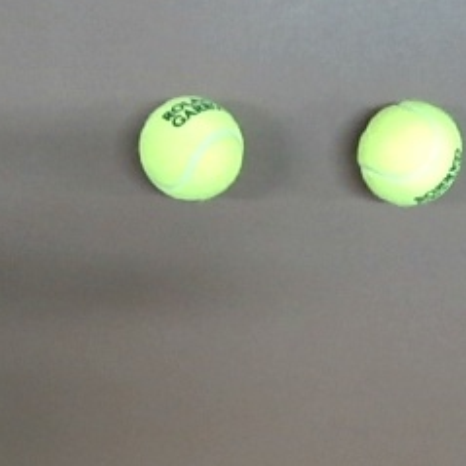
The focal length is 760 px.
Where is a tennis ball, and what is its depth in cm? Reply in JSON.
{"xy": [192, 137], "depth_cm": 46.5}
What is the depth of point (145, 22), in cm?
50.3
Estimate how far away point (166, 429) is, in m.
0.58
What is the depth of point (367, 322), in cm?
56.2
